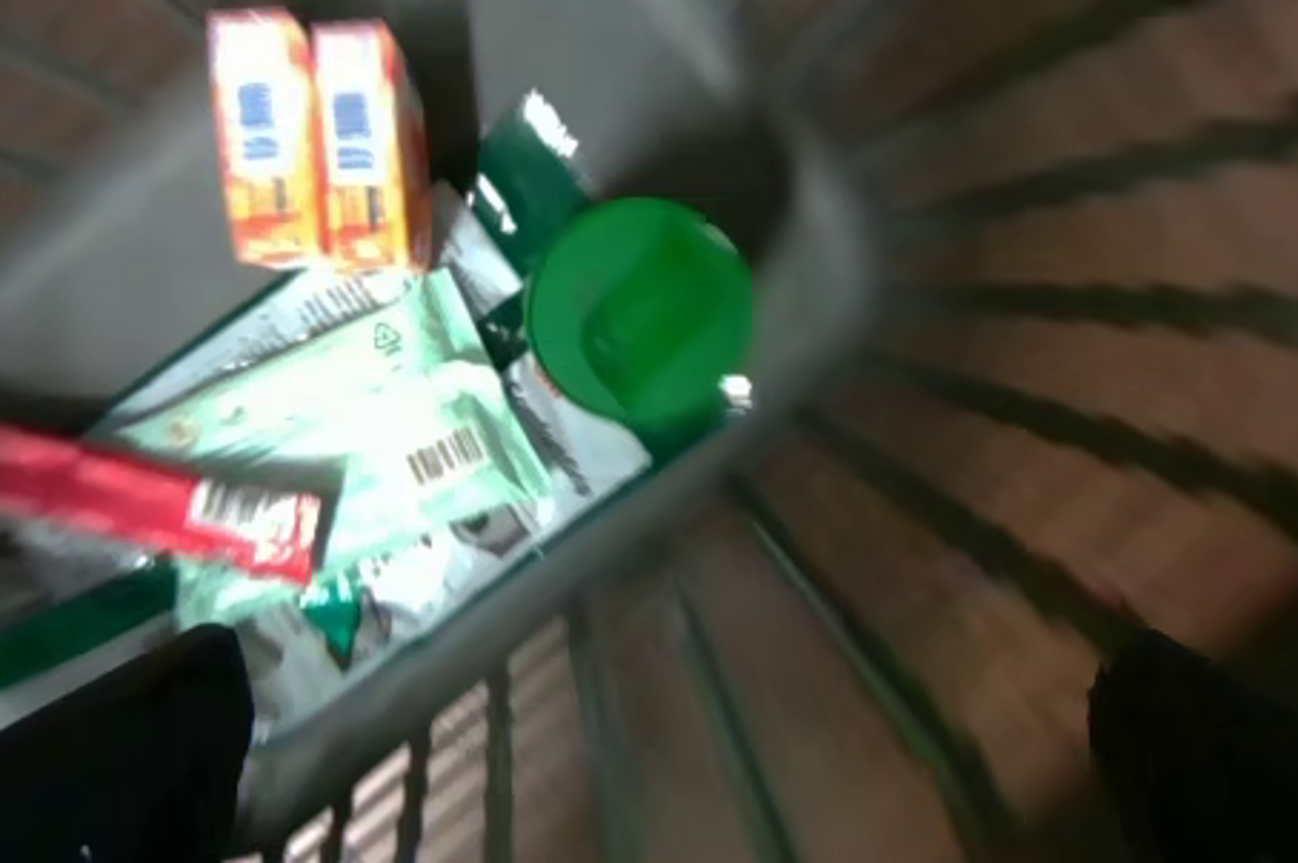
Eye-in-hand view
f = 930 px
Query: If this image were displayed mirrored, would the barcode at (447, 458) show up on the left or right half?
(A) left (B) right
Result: (B)
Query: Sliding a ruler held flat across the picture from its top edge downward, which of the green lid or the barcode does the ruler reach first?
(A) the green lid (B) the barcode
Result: (A)
